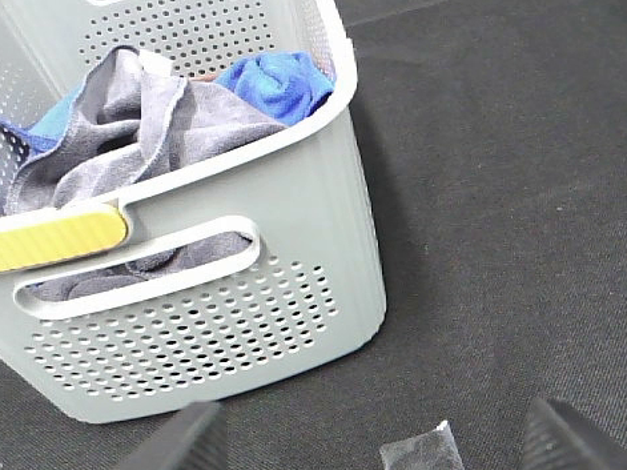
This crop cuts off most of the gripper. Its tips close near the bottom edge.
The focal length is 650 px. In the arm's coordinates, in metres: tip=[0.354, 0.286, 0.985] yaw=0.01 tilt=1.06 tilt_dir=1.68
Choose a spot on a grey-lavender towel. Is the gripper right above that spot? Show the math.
Grey-lavender towel: at (121, 124)
Going straight down, the gripper lands: below the picture
Gap right in the picture: about -0.203 m
Gap up in the picture: about 0.325 m
Picture right, in the arm's axes = (cos(yaw), sin(yaw)) = (cos(0.01), sin(0.01)) = (1.000, 0.010)
Picture up, in the arm's axes = (-sin(yaw), cos(yaw)) = (-0.010, 1.000)
Move = gap right * picture right + gap up * picture up = -0.203 * (1.000, 0.010) + 0.325 * (-0.010, 1.000) = (-0.206, 0.323) m
Target = tip + move = (0.354, 0.286) + (-0.206, 0.323) = (0.148, 0.609) m
Distance to move = sqrt((-0.206)^2 + 0.323^2) = 0.383 m
Lined up (within 0.02 m)? 0.383 >= 0.02, so no
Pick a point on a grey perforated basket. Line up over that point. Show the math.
Grey perforated basket: at (216, 329)
Going straight down, the gripper lands: below the picture
Gap right in the picture: about -0.122 m
Gap up in the picture: about 0.168 m
Picture right, in the arm's axes = (cos(yaw), sin(yaw)) = (cos(0.01), sin(0.01)) = (1.000, 0.010)
Picture up, in the arm's axes = (-sin(yaw), cos(yaw)) = (-0.010, 1.000)
Move = gap right * picture right + gap up * picture up = -0.122 * (1.000, 0.010) + 0.168 * (-0.010, 1.000) = (-0.124, 0.167) m
Target = tip + move = (0.354, 0.286) + (-0.124, 0.167) = (0.230, 0.453) m
Distance to move = sqrt((-0.124)^2 + 0.167^2) = 0.208 m
Already lined up (within 0.02 m)? 0.208 >= 0.02, so no
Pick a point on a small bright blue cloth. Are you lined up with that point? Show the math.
Small bright blue cloth: at (277, 85)
Going straight down, the gripper lands: below the picture
Gap right in the picture: about -0.102 m
Gap up in the picture: about 0.385 m
Picture right, in the arm's axes = (cos(yaw), sin(yaw)) = (cos(0.01), sin(0.01)) = (1.000, 0.010)
Picture up, in the arm's axes = (-sin(yaw), cos(yaw)) = (-0.010, 1.000)
Move = gap right * picture right + gap up * picture up = -0.102 * (1.000, 0.010) + 0.385 * (-0.010, 1.000) = (-0.106, 0.384) m
Target = tip + move = (0.354, 0.286) + (-0.106, 0.384) = (0.248, 0.670) m
Distance to move = sqrt((-0.106)^2 + 0.384^2) = 0.398 m
Lined up (within 0.02 m)? 0.398 >= 0.02, so no
